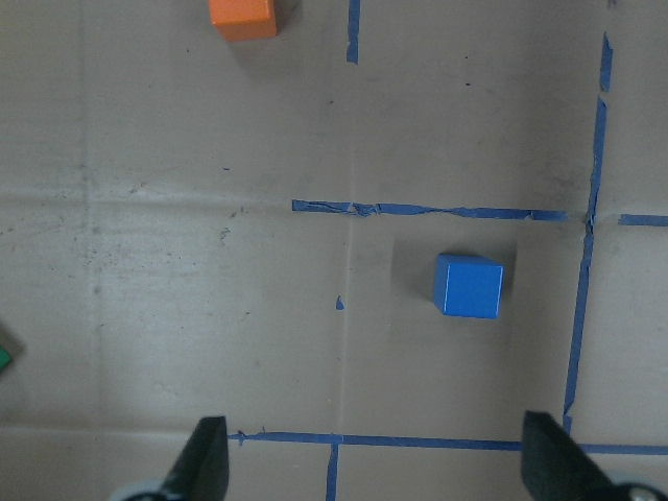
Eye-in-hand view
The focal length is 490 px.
**Identify whether the blue block at 467,284 is left or right of the gripper in the image.**
Right

**In the direction the fingers point, how far is the blue block at 467,284 ahead of the jaws? Write numbers in words.**
Twenty-seven centimetres

